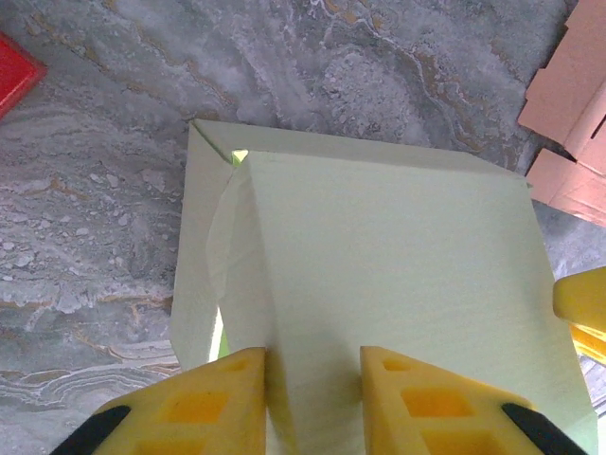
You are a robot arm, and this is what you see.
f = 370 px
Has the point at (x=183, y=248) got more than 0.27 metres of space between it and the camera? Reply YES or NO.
NO
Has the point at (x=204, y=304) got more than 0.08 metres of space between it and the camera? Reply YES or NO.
YES
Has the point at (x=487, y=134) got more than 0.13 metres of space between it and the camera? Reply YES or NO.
YES
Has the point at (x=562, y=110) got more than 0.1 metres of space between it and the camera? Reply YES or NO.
YES
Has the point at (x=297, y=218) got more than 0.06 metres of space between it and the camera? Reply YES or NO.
YES
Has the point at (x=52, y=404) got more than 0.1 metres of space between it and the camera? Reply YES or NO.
YES
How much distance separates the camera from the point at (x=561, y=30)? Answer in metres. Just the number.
0.234
